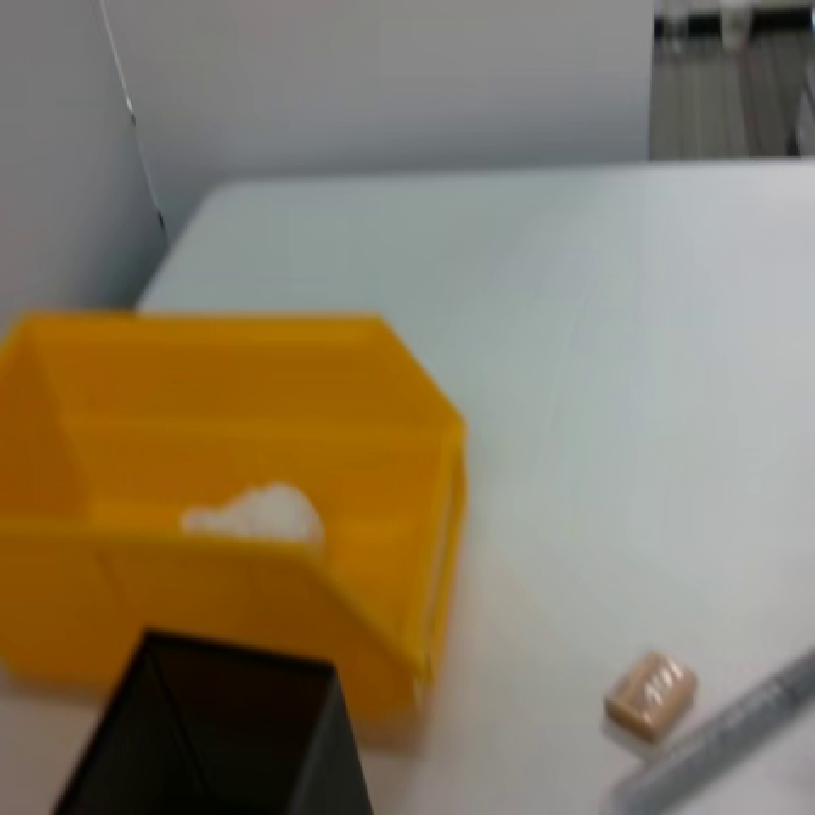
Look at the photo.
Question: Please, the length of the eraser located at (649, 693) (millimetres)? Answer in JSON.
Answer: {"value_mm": 35}

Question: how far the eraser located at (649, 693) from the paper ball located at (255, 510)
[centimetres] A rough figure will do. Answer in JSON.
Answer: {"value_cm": 18}

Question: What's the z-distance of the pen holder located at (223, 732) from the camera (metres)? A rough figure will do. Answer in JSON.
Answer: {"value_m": 0.37}

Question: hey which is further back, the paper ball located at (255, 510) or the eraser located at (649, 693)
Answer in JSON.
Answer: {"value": "paper ball"}

